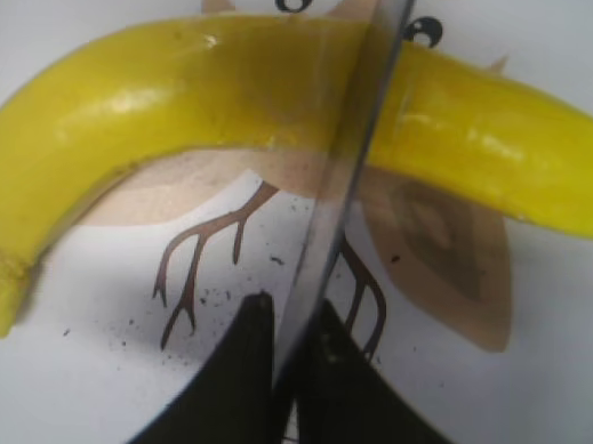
quick check: the surface at (294, 104) or the surface at (344, 266) closer to cam?

the surface at (294, 104)

Tell me how far into the scene the surface at (335, 416) sits, measured from the camera.

around 3.0 inches

Check if the surface at (536, 241) is closer to camera than the surface at (390, 155). (yes/no)

no

How far into the scene is the surface at (370, 324), counting from the camera?

around 6.7 inches

what's the real distance the surface at (294, 104) to the surface at (390, 155)

around 1.1 inches

Find the distance between the surface at (45, 146) and the camera.

around 5.1 inches

Based on this photo, what's the distance between the surface at (335, 416) and the surface at (45, 146)?

around 3.7 inches

